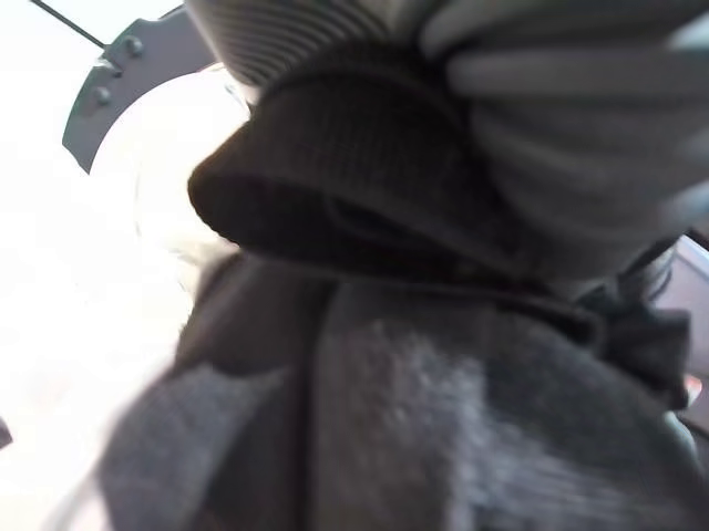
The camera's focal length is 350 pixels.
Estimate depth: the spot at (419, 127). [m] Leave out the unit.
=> 0.075
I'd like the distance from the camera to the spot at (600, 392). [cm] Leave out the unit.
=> 5.5
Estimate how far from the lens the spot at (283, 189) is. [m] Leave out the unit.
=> 0.078
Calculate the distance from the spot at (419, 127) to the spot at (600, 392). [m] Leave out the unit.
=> 0.060
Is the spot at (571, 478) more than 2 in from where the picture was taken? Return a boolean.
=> true
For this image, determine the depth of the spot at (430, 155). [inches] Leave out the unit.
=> 3.0
